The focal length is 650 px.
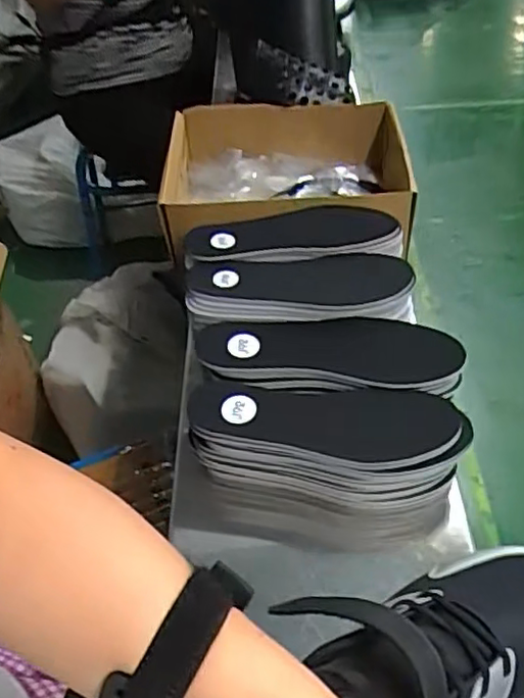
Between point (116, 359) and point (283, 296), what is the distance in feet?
2.621

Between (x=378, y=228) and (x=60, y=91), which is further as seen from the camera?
(x=60, y=91)

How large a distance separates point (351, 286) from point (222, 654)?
39.1cm

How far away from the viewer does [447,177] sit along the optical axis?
94.3cm

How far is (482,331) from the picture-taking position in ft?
2.277

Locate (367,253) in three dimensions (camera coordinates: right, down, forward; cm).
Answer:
(9.9, -8.9, 61.1)

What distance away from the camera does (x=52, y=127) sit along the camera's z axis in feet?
5.709

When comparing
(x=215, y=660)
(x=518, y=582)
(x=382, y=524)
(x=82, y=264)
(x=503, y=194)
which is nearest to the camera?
(x=215, y=660)

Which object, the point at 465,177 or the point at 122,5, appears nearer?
the point at 465,177

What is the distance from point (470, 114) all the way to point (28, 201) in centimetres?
121.0

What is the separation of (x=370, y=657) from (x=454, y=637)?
59mm

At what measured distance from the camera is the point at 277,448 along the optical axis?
491mm

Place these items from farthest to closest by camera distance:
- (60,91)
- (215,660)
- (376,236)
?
(60,91), (376,236), (215,660)

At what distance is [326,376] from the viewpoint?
0.532 meters

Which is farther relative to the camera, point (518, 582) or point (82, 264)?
point (82, 264)

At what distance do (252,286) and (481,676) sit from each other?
367 mm

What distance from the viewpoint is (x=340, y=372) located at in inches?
20.94

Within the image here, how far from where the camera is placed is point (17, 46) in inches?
51.36

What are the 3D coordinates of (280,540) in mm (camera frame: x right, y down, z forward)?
(17, 171, 572)

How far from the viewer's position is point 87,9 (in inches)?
43.87

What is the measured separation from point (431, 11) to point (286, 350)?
1.140m

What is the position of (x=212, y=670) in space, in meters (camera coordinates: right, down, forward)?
(-0.018, 0.120, 0.238)

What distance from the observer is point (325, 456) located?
1.576ft
